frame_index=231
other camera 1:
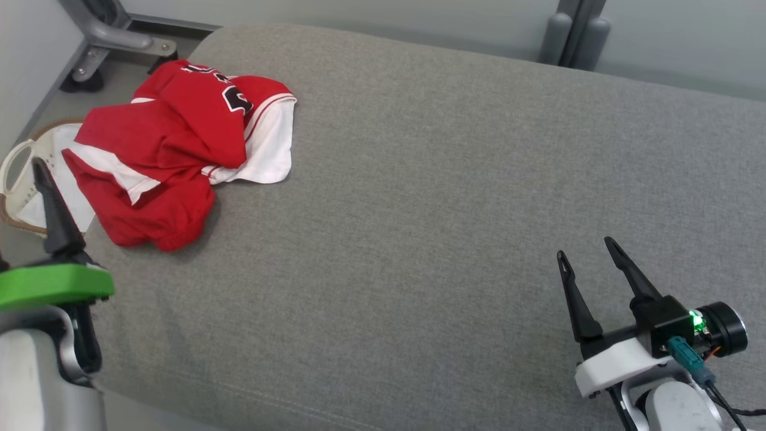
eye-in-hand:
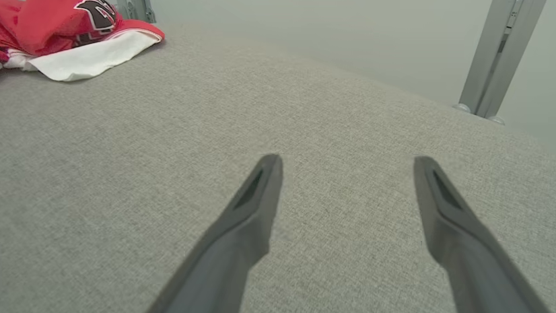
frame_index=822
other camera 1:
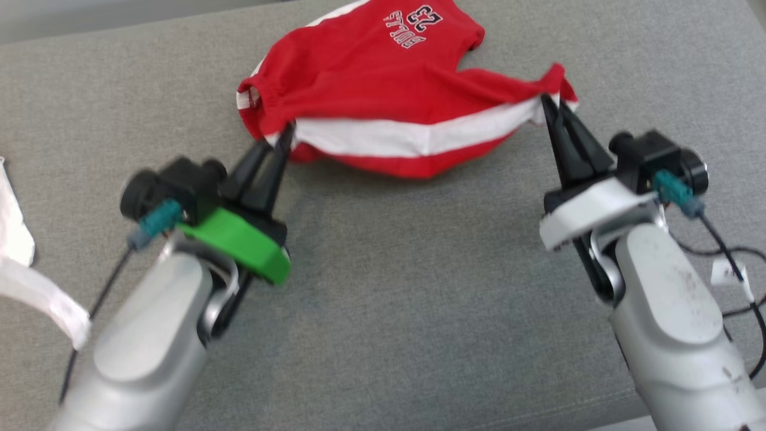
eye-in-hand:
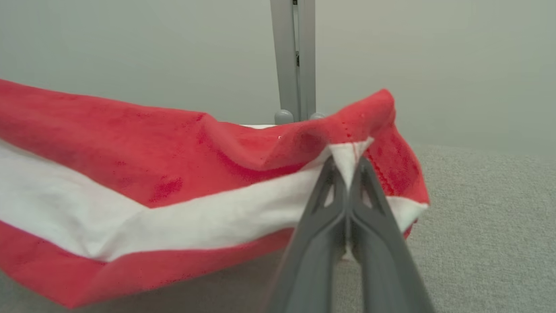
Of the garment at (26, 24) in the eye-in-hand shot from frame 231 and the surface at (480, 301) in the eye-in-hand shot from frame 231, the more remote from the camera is the garment at (26, 24) in the eye-in-hand shot from frame 231.
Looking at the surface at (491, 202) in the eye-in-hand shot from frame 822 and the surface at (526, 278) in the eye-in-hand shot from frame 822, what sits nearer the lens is the surface at (526, 278) in the eye-in-hand shot from frame 822.
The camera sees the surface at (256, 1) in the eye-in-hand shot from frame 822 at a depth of 57.9 cm.
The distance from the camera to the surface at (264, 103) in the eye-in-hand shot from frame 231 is 33.0 cm.
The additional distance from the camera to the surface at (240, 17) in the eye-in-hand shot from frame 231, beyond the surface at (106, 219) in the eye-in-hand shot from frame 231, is 63.1 cm.
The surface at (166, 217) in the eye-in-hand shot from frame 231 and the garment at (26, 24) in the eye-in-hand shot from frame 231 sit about 30.9 cm from each other.
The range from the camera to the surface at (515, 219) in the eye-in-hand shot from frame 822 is 23.9 cm.
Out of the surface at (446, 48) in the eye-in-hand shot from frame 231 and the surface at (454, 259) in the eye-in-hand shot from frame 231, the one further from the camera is the surface at (446, 48) in the eye-in-hand shot from frame 231.
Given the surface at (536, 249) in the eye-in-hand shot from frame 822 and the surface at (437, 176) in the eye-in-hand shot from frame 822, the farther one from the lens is the surface at (437, 176) in the eye-in-hand shot from frame 822.
